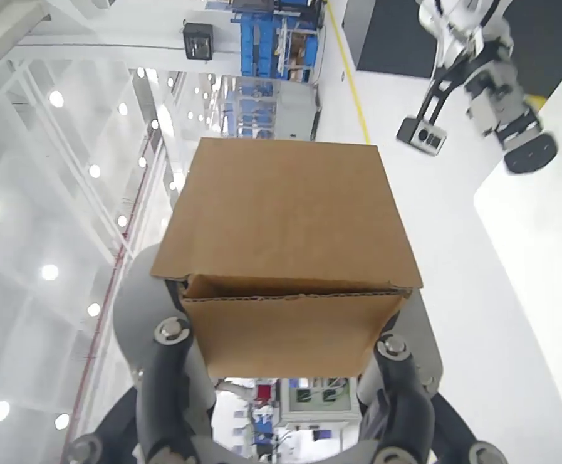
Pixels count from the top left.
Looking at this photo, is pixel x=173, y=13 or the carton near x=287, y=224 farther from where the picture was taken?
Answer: Pixel x=173, y=13.
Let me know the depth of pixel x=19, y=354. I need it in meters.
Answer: 5.60 meters.
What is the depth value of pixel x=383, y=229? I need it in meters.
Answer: 0.11 meters.
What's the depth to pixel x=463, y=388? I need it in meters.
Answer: 1.54 meters.
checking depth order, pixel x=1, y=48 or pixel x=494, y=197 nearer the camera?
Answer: Pixel x=494, y=197.
